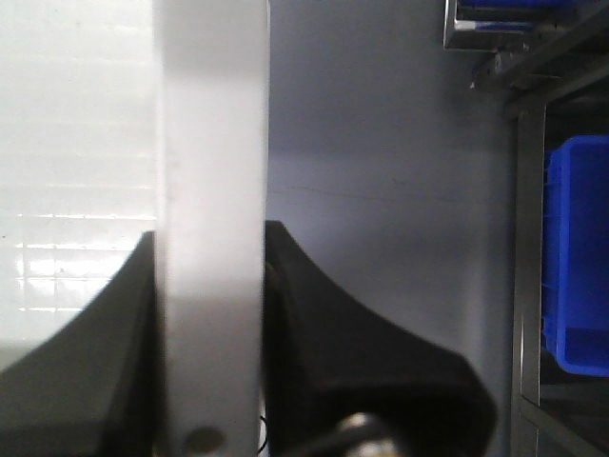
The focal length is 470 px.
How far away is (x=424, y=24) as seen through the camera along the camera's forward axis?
1027 mm

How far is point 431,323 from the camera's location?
3.220ft

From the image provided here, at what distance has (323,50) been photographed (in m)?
0.988

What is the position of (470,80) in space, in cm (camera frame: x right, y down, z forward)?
(39.1, -30.9, 110.9)

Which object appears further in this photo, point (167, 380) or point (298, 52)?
point (298, 52)

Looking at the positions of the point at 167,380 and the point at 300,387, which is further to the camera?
the point at 167,380

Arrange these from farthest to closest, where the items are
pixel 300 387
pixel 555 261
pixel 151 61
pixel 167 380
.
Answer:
1. pixel 555 261
2. pixel 151 61
3. pixel 167 380
4. pixel 300 387

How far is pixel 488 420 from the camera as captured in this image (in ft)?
0.194

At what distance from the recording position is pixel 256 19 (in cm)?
8.9

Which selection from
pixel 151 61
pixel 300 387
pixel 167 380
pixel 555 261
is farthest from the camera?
pixel 555 261

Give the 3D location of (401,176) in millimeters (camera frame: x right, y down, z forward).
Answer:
(198, -73, 954)

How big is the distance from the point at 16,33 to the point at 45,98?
4.0 centimetres

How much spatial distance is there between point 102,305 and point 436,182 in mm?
943

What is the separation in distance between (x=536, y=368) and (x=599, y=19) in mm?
760

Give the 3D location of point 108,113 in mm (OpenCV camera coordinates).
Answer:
(-111, -56, 271)

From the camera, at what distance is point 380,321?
7.6 centimetres

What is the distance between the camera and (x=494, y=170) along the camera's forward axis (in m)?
1.014

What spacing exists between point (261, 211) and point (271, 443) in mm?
43

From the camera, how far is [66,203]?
27.7 centimetres

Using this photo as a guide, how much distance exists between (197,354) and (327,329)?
0.030 m

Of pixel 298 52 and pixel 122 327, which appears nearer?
pixel 122 327

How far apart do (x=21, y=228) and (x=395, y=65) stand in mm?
835

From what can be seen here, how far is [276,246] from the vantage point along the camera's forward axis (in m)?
0.107
